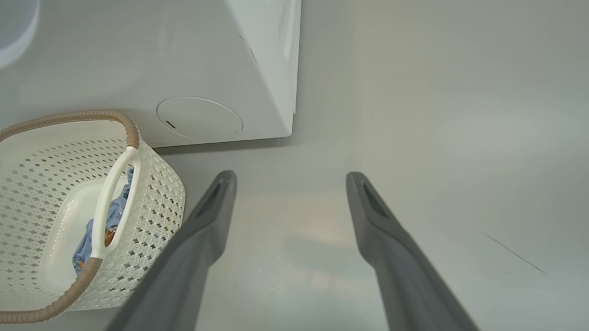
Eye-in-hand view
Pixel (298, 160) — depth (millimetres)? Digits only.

432

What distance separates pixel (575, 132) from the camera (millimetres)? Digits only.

367

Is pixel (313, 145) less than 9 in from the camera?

No

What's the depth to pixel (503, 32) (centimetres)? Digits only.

47.0

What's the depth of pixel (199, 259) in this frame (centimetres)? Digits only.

7.7

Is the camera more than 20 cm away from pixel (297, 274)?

Yes

